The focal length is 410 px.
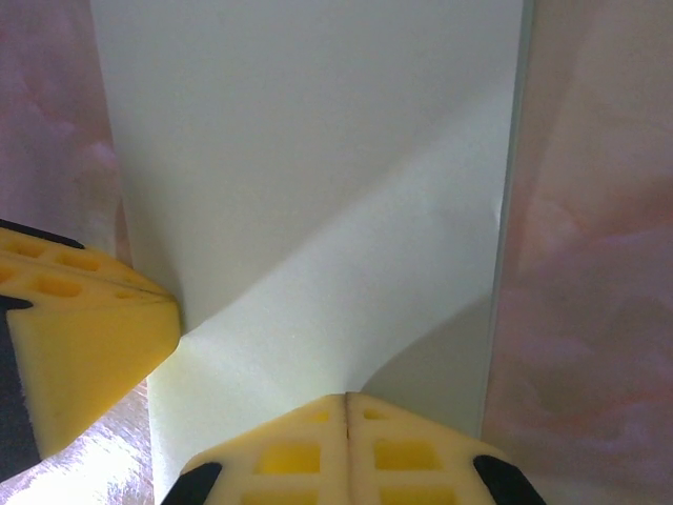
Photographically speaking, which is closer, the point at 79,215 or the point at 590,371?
the point at 590,371

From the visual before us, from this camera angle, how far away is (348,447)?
6.7cm

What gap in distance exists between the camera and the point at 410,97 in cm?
7.3

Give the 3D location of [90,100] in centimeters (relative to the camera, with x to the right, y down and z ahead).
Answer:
(-6.9, -4.3, 11.3)

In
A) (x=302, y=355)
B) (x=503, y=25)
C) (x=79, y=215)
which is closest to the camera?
(x=503, y=25)

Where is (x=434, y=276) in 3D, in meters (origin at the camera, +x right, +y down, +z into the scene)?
(0.018, 0.004, 0.078)

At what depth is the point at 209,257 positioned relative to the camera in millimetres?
105

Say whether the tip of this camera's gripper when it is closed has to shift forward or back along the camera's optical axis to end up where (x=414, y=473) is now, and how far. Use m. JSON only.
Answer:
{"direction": "back", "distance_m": 0.033}

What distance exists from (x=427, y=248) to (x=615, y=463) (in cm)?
4.9

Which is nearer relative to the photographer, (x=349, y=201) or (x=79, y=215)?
(x=349, y=201)

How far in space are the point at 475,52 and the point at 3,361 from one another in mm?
102

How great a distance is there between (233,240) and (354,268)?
1.29 inches

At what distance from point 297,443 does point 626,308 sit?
0.06 m

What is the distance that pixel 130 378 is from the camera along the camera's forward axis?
0.10m

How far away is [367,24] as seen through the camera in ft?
0.24

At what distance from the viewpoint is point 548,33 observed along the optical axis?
61mm

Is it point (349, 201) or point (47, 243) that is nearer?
point (349, 201)

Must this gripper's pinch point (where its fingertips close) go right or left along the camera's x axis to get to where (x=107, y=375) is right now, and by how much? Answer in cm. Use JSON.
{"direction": "left", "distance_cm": 5.6}

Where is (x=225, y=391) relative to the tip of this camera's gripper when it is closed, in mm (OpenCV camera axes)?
(-34, 2, 21)

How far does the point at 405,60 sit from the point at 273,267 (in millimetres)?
52

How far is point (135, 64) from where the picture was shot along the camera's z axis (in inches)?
4.01

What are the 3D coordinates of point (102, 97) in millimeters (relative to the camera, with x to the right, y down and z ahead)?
(-64, -42, 110)

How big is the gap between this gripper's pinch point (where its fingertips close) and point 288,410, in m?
0.02

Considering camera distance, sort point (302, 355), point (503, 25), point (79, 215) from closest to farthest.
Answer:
1. point (503, 25)
2. point (302, 355)
3. point (79, 215)

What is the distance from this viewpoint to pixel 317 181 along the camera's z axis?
0.280 feet

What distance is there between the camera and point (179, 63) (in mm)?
95

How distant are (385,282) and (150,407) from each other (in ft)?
0.32
